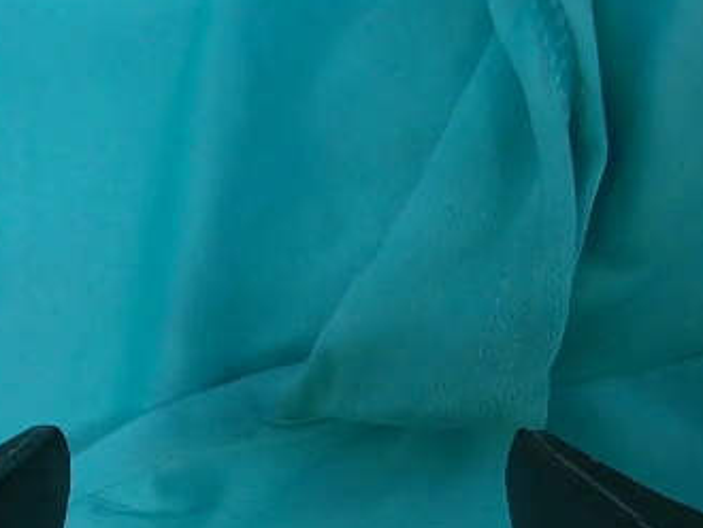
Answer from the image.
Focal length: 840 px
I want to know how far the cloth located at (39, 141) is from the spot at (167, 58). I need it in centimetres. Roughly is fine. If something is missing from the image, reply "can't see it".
4
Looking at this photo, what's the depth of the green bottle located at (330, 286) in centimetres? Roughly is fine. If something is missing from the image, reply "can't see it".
can't see it
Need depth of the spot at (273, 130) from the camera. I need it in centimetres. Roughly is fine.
19
